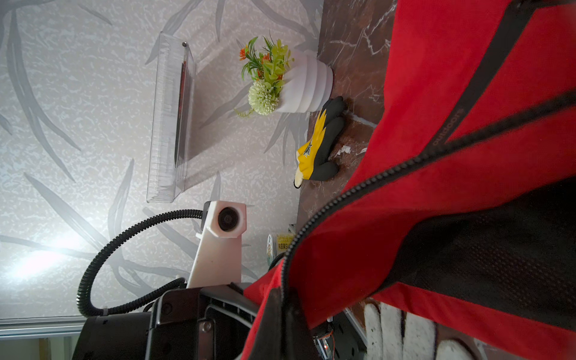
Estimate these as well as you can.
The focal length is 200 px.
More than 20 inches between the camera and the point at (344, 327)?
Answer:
No.
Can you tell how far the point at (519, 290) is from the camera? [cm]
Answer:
It's about 13.4 centimeters away.
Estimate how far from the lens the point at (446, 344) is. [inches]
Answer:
6.7 inches from the camera.
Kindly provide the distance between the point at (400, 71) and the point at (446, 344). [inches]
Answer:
~9.0 inches
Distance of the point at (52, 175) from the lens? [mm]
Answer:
About 526 millimeters from the camera.
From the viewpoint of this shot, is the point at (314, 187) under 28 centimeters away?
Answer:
No.
